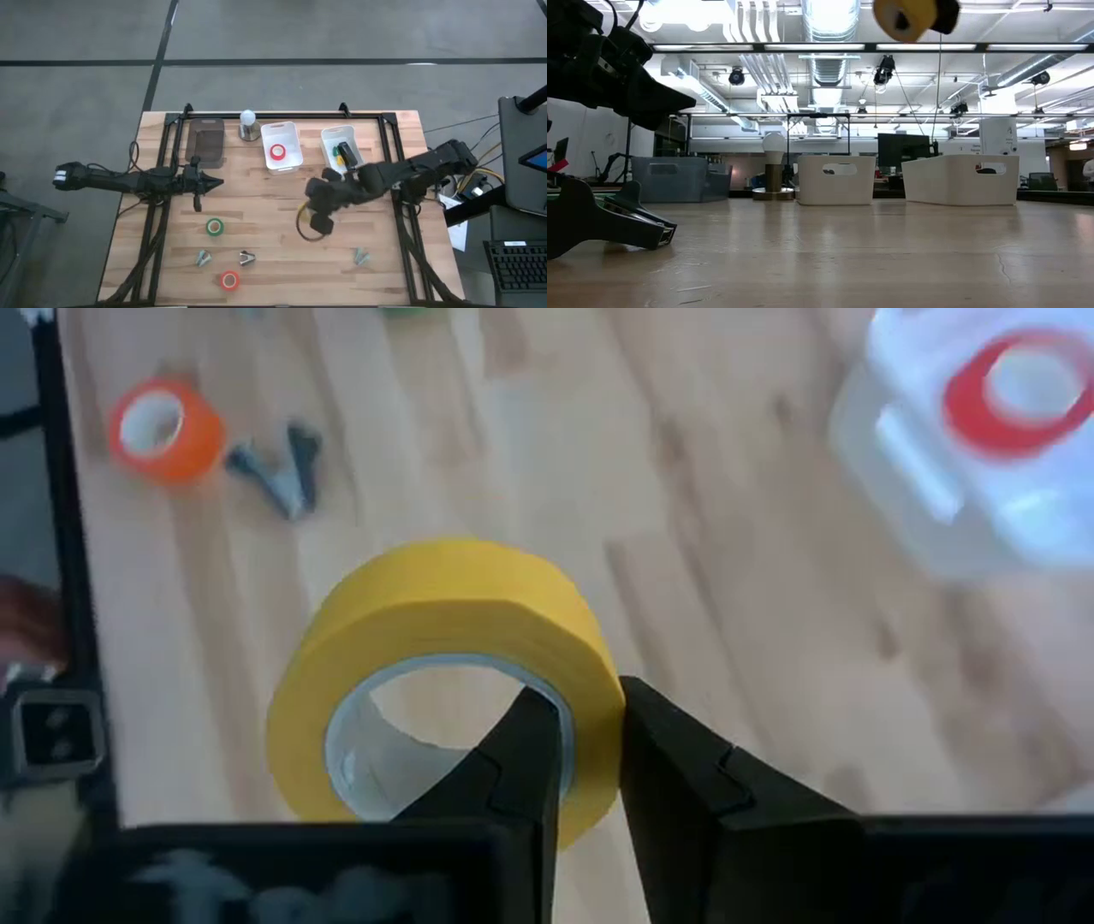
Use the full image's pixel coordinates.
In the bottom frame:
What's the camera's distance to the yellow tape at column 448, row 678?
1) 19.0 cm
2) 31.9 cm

2)

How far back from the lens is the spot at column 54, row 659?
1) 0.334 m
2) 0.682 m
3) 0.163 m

1)

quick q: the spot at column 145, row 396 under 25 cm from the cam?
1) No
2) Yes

1)

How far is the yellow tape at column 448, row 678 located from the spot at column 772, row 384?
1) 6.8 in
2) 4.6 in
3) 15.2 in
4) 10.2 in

4)

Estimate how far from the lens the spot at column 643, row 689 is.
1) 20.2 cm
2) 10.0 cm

2)

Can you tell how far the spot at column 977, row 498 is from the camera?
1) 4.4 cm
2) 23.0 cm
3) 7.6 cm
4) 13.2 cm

2)

